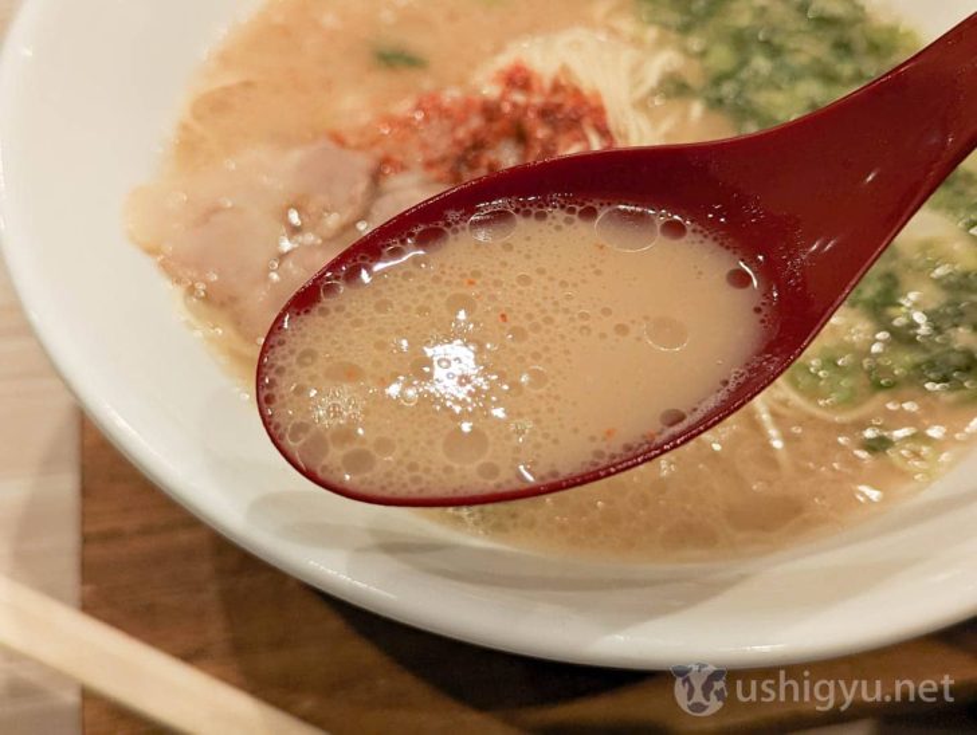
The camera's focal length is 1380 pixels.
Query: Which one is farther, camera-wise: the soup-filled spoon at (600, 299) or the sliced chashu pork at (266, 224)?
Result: The sliced chashu pork
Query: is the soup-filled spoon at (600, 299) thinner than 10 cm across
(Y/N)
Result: Y
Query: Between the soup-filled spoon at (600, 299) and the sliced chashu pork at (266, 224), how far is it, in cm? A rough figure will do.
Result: ~7 cm
